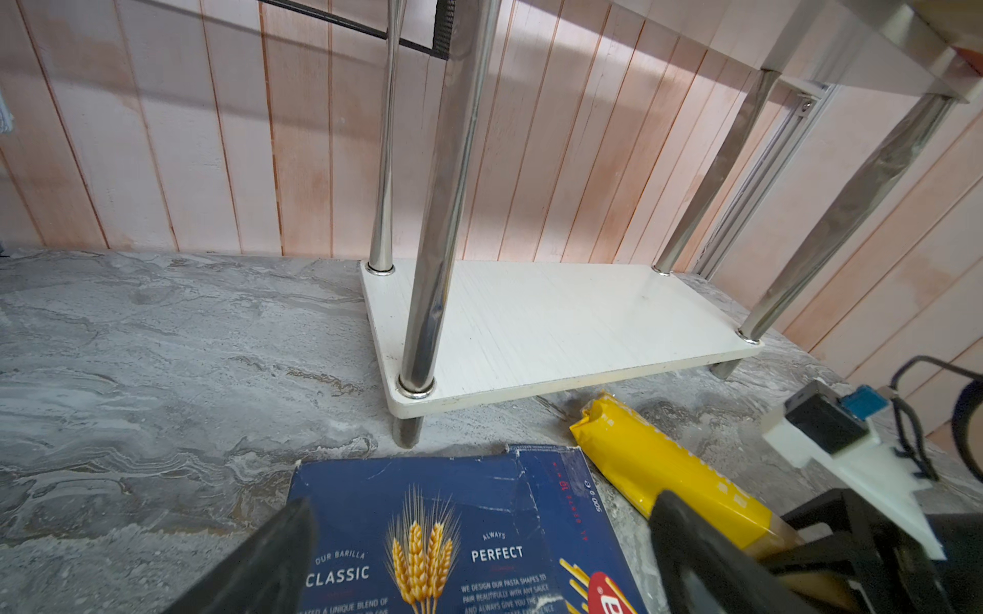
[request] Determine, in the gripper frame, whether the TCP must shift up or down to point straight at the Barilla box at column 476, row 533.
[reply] down
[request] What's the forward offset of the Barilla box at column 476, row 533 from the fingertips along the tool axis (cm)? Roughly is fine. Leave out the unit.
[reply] 5
